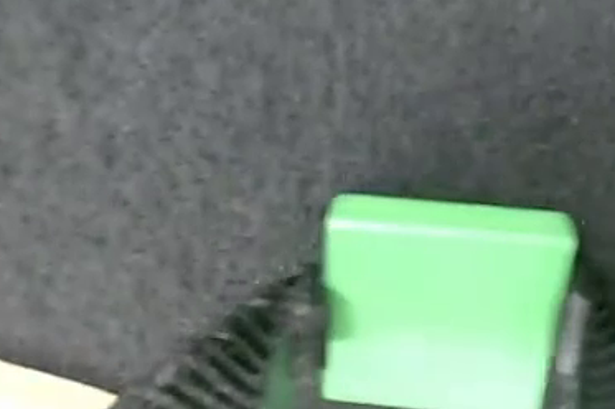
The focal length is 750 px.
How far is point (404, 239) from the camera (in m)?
0.108
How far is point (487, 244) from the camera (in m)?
0.108
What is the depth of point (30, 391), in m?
0.135
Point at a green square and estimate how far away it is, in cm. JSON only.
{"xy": [447, 305], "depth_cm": 11.3}
